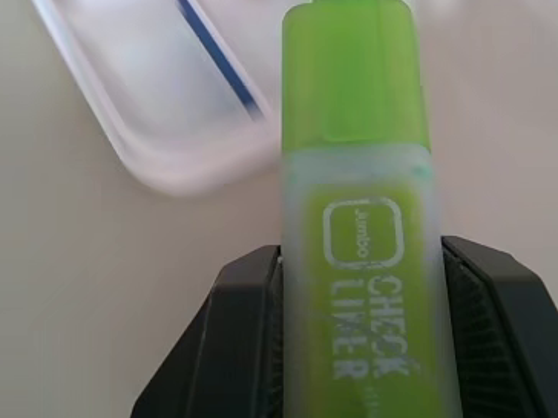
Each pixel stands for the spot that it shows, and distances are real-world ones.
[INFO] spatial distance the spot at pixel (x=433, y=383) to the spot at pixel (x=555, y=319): 0.02 metres
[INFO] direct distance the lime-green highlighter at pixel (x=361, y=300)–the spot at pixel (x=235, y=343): 0.02 metres
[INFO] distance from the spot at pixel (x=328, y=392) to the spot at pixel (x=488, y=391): 0.02 metres
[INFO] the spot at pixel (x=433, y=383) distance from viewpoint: 0.08 metres
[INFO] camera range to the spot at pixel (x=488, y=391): 0.07 metres
